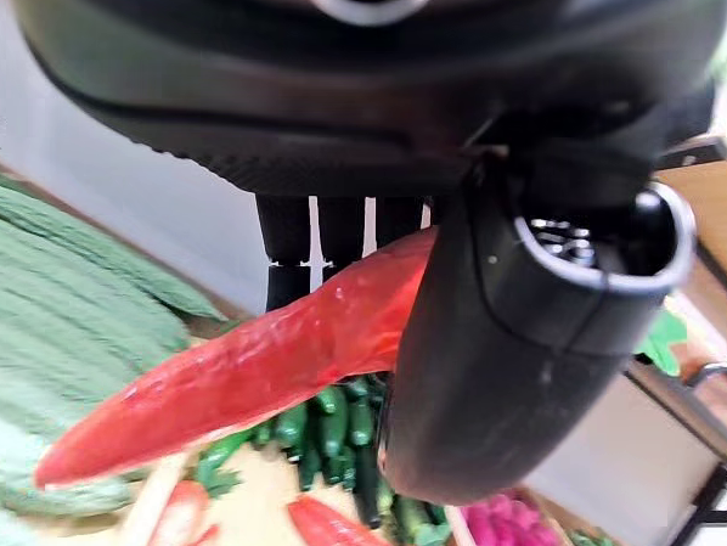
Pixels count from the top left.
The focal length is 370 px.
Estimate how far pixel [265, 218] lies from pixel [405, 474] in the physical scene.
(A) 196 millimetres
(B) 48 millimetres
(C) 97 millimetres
C
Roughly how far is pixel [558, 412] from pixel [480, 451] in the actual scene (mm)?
17 millimetres
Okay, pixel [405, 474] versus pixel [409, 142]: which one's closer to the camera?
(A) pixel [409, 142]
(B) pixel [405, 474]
A
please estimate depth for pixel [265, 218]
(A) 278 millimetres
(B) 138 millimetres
B
